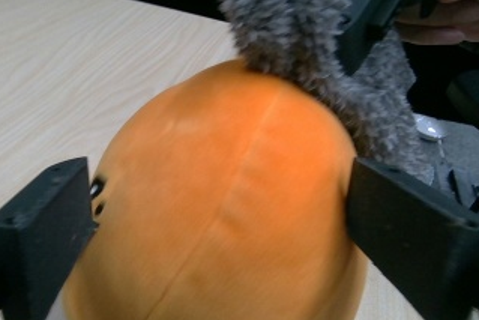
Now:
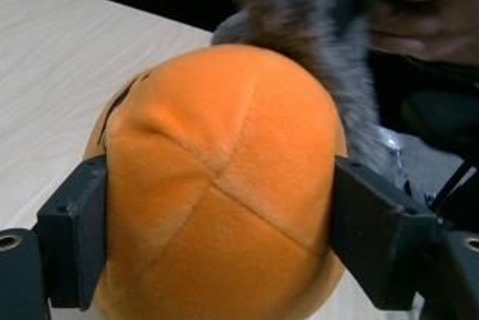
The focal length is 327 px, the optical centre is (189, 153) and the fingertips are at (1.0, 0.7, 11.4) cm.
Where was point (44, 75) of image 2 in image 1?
[67, 76]
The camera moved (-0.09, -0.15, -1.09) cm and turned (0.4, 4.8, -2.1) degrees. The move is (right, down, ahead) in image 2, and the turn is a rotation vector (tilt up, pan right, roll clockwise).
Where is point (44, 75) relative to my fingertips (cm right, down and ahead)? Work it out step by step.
In image 1: (67, 76)
Lens distortion: small
Corrected for the turn = (67, 76) rotated by (-0.4, -4.8, 2.1) degrees = (38, 71)
Shift in x = 38 − 44 = -6 px, too small to triangulate
Depth by eye ≈ 31.6 cm
Right of the camera = (x − centre x) × depth ÷ focal length = (44 − 189) × 31.6 ÷ 327 = -14.0 cm
Down from the camera = (y − centre y) × depth ÷ focal length = (75 − 153) × 31.6 ÷ 327 = -7.5 cm
Offset = (right, down, depth) − fingertips = (-14.0, -7.5, 31.6) − (1.0, 0.7, 11.4) = (-15.0, -8.2, 20.2) cm
Between the fingers? no
